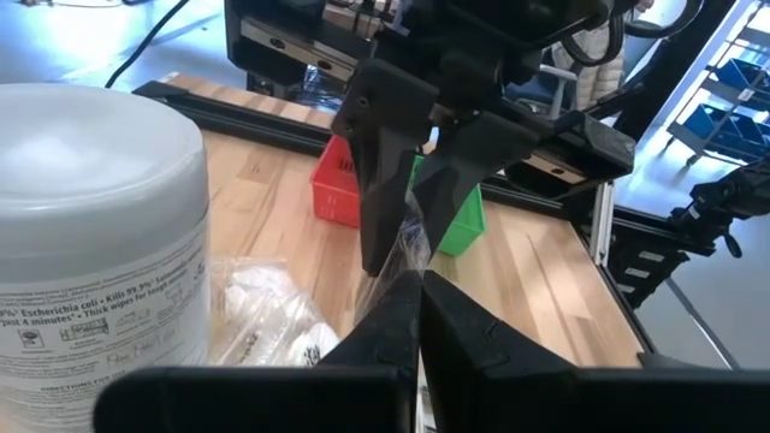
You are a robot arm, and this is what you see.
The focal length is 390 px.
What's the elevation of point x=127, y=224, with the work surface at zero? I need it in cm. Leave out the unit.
20.6
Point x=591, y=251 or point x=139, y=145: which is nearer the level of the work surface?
point x=591, y=251
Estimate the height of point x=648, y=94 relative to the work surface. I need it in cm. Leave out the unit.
22.8
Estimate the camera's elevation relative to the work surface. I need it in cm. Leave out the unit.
31.2
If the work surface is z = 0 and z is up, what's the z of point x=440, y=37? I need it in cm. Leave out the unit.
28.4
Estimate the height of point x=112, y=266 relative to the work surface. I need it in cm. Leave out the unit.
18.9
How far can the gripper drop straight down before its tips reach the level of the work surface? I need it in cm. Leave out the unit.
23.6
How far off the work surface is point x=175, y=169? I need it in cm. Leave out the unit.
21.6
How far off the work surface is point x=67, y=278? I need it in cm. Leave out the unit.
18.8
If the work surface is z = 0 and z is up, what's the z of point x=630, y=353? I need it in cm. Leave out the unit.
0.0
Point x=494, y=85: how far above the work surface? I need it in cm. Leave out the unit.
27.3
